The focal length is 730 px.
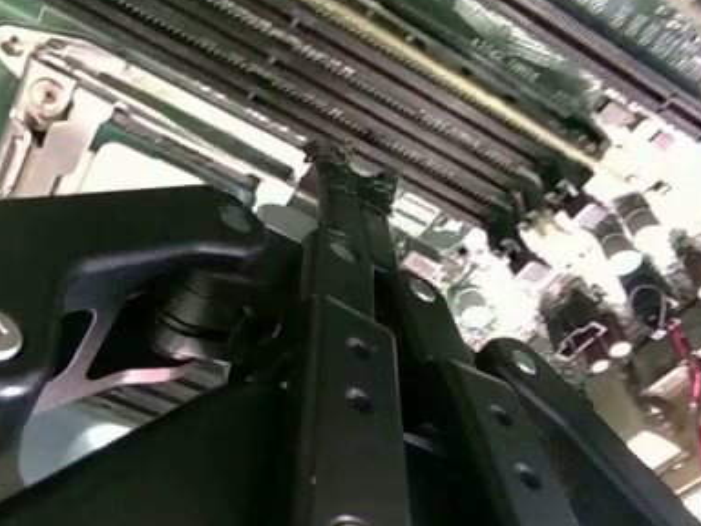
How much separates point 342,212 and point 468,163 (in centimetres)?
5.7

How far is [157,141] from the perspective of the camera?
0.564 ft

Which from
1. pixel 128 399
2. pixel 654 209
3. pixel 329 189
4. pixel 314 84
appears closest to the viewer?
pixel 329 189

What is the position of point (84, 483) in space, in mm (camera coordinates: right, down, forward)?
(-24, 20, 64)

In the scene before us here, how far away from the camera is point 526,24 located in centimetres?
15.2

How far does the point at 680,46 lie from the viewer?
0.17m

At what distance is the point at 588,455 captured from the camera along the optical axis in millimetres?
103

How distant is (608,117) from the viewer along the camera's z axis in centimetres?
17.4

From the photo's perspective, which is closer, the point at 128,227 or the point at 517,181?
the point at 128,227

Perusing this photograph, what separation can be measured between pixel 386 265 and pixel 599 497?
4.9 centimetres

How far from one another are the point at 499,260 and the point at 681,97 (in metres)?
0.06

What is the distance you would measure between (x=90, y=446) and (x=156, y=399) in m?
0.03

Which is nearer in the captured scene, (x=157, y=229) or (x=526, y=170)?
(x=157, y=229)

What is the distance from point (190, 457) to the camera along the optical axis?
2.85 inches

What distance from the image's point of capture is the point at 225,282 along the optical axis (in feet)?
0.34

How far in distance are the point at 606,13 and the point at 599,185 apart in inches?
1.49

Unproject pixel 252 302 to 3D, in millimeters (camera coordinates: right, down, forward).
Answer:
(-15, 6, 109)

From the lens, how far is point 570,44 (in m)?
0.15

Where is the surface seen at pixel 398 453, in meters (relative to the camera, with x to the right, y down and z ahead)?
(0.005, 0.020, 0.078)

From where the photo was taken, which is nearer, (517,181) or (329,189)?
(329,189)

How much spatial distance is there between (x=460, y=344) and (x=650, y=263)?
0.11m

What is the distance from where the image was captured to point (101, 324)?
9.4 centimetres

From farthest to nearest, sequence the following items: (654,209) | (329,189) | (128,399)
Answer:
(128,399), (654,209), (329,189)
